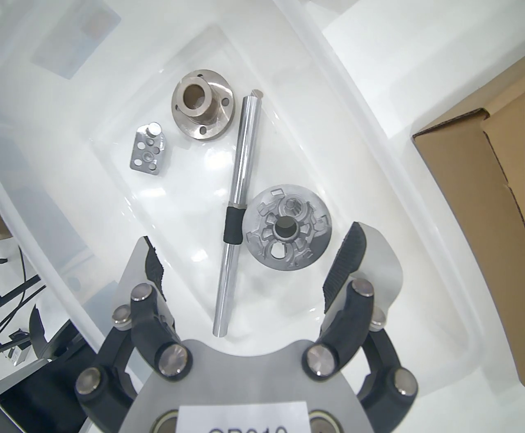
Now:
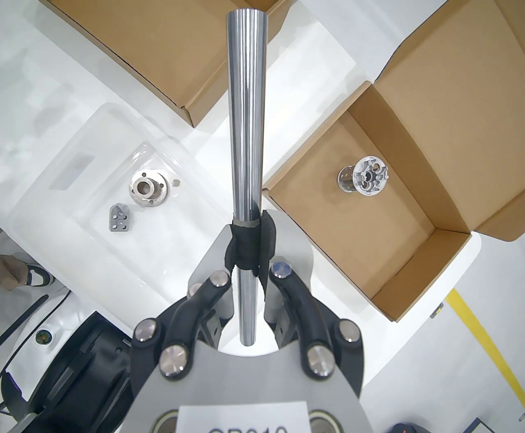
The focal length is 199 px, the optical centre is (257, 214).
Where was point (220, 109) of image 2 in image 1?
out of view
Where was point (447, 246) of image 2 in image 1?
out of view
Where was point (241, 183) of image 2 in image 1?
moved
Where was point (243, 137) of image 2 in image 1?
moved
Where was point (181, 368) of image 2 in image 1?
on the gripper
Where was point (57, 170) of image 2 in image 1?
[82, 65]
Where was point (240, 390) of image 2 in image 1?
on the gripper
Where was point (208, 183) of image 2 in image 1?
[307, 115]
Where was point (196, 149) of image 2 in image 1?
[300, 46]
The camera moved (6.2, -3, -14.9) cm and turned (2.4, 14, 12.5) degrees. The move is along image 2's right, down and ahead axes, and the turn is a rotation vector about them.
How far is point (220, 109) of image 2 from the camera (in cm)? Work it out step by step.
Match in image 1: out of view, so can't triangulate
Depth by eye ≈ 30.5 cm
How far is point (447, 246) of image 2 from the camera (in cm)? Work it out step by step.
Match in image 1: out of view, so can't triangulate
Depth by eye ≈ 34.3 cm
